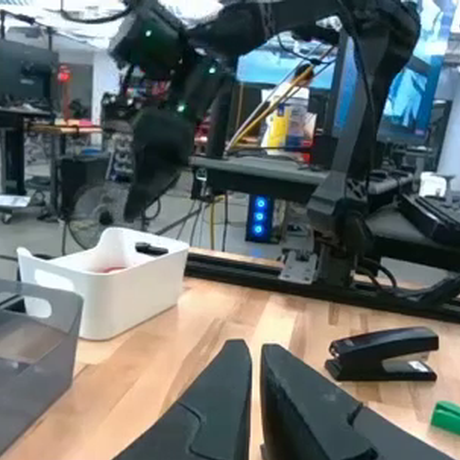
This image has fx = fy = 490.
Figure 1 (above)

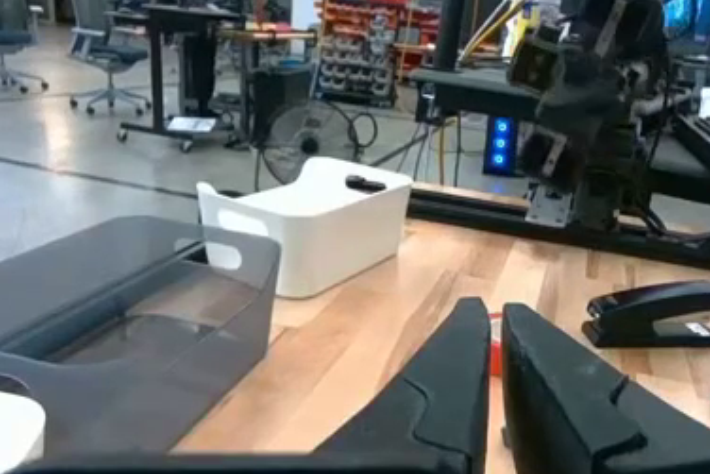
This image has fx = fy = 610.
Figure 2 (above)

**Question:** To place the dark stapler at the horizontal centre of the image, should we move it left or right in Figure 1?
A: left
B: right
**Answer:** A

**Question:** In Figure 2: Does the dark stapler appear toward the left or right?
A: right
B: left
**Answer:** A

